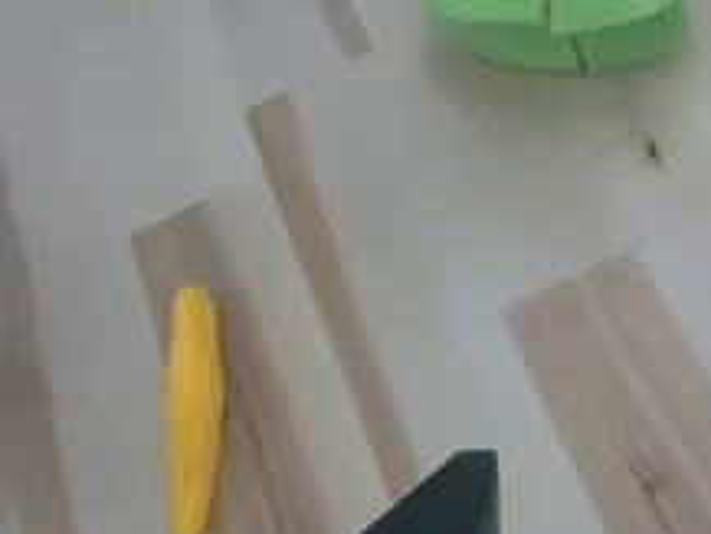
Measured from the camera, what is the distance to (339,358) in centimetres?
28.2

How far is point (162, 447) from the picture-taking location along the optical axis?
0.934 ft

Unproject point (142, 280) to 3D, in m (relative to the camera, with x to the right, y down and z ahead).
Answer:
(-0.058, 0.004, 0.314)

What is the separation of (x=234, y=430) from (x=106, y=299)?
0.199ft

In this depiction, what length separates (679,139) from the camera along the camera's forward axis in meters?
0.284

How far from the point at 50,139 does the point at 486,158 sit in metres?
0.140

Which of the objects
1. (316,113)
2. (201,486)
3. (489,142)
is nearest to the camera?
(201,486)

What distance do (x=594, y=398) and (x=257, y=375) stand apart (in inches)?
3.52

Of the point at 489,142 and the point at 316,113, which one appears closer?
the point at 489,142

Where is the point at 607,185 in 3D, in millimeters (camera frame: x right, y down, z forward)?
(69, -22, 283)

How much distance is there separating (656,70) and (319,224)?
4.14 inches

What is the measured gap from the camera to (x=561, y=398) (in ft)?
0.845

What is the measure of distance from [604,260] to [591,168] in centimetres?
2.9

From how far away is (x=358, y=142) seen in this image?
0.316 metres

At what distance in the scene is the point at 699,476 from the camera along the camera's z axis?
237 millimetres

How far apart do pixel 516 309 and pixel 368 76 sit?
0.095 m

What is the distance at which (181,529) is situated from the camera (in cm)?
26.5

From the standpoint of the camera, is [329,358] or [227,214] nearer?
[329,358]

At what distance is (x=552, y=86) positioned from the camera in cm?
30.5

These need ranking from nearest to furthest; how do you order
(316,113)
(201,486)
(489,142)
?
(201,486), (489,142), (316,113)

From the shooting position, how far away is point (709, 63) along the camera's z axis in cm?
29.3

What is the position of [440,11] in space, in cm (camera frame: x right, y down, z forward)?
(2.5, -7.1, 30.0)
